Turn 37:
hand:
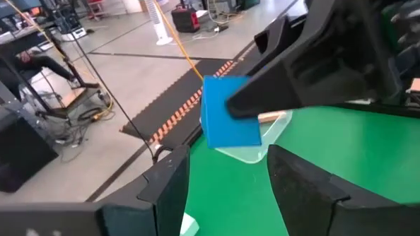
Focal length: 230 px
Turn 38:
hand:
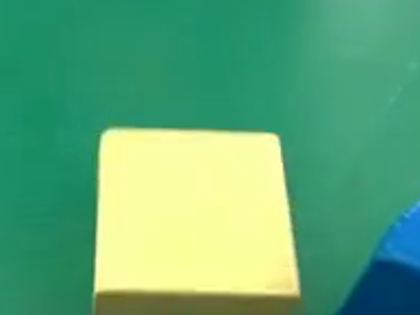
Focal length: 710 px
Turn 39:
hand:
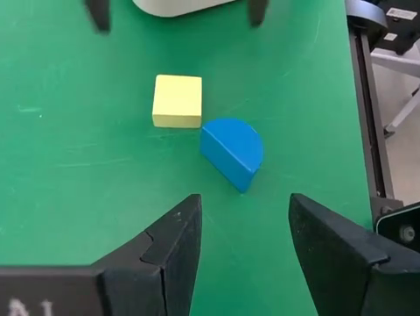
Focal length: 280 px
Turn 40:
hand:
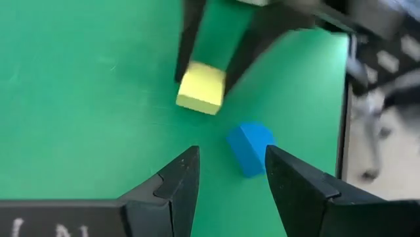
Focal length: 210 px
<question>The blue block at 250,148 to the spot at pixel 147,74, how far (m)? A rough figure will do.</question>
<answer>0.10 meters</answer>
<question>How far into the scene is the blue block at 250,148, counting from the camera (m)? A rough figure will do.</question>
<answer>0.15 meters</answer>
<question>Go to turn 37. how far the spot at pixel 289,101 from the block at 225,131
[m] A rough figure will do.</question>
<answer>0.04 meters</answer>
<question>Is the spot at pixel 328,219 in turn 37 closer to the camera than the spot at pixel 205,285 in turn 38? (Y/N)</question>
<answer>Y</answer>
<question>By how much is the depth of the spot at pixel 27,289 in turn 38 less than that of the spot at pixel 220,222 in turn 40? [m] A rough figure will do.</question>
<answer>0.04 meters</answer>
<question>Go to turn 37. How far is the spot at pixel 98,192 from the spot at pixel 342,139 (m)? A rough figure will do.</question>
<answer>1.71 meters</answer>
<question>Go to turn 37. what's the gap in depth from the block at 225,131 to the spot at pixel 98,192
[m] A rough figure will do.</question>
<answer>1.55 meters</answer>
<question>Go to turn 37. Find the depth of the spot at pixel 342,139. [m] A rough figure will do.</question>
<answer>0.45 meters</answer>
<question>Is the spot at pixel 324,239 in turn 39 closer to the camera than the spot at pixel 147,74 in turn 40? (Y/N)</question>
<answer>Y</answer>
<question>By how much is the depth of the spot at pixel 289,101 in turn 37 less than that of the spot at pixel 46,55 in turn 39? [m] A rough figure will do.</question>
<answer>0.09 meters</answer>
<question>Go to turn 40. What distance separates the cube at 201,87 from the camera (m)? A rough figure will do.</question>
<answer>0.15 meters</answer>
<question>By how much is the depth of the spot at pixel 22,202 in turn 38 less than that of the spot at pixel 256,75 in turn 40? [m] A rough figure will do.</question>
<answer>0.10 meters</answer>
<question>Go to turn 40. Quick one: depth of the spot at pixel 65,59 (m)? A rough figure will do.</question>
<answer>0.16 meters</answer>
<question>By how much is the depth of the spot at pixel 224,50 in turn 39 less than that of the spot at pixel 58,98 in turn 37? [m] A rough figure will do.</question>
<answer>2.44 meters</answer>
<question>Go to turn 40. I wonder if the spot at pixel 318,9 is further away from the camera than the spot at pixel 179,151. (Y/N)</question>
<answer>N</answer>
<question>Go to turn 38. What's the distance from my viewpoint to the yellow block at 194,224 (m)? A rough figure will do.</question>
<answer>0.10 meters</answer>
